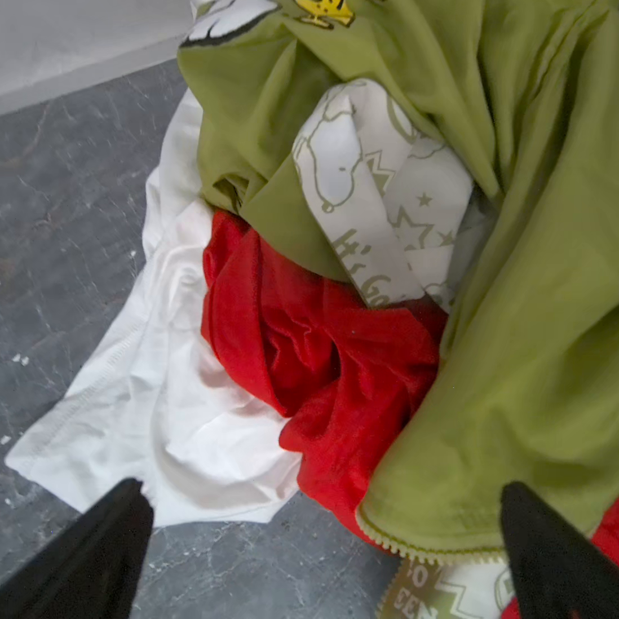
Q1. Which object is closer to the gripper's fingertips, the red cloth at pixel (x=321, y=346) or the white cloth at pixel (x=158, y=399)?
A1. red cloth

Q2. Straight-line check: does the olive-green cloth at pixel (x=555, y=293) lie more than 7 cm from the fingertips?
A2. yes

